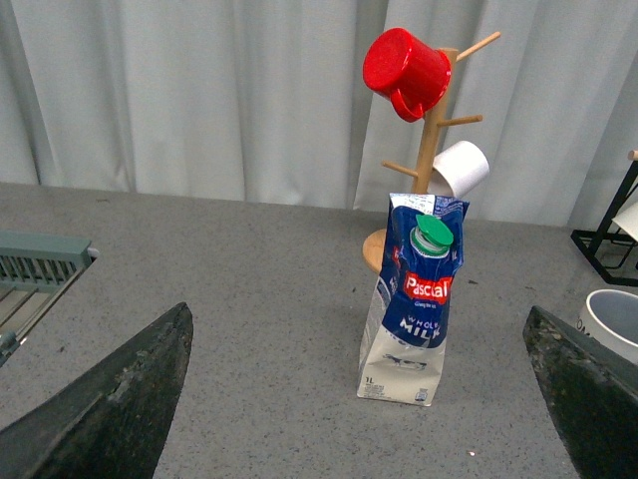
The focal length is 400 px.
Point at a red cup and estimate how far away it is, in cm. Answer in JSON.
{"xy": [411, 74], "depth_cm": 40.1}
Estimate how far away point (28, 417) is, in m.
0.063
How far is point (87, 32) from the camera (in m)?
0.599
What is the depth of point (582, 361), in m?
0.079
